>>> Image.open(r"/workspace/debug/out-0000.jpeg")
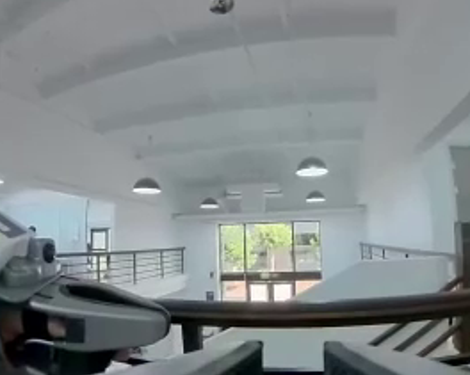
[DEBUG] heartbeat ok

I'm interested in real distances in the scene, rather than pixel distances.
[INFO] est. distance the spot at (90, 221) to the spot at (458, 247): 6.87 meters
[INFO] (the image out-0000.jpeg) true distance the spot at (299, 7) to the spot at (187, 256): 5.33 meters
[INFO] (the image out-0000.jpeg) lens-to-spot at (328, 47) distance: 3.13 meters
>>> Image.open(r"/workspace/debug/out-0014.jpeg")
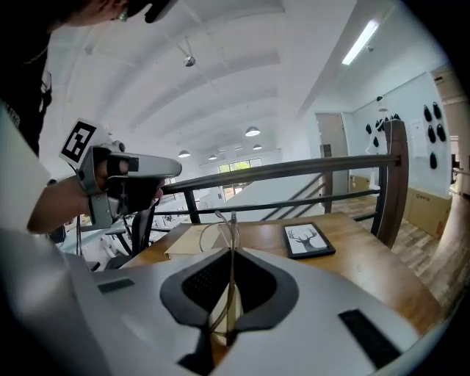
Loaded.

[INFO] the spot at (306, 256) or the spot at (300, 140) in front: The spot at (306, 256)
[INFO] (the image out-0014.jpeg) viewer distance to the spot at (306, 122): 2.33 meters
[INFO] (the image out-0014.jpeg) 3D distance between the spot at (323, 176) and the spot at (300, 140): 1.78 meters
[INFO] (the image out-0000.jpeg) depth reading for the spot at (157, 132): 5.27 meters
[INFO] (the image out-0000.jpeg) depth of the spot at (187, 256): 6.18 meters
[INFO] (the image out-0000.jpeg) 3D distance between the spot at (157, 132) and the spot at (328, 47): 3.48 meters
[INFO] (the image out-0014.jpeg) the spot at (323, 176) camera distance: 1.66 meters
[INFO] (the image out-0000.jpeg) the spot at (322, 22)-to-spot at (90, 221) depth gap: 3.33 meters
